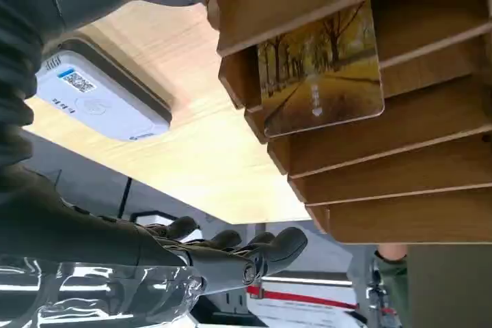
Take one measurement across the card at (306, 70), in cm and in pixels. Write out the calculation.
True span ≈ 5.4 cm
Endpoints: (260, 80), (377, 57)
Span in pixels = √((377 - 260)² + (80 - 57)²) = 119 px
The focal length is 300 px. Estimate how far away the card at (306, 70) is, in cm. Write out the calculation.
Depth = focal length · true span / span in pixels = 300 · 5.4 / 119 = 13.6 cm
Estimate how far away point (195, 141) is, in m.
0.39
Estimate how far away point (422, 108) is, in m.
0.15
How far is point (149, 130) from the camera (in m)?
0.32
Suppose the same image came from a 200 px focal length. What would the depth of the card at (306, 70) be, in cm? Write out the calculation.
Depth = focal length · true span / span in pixels = 200 · 5.4 / 119 = 9.1 cm
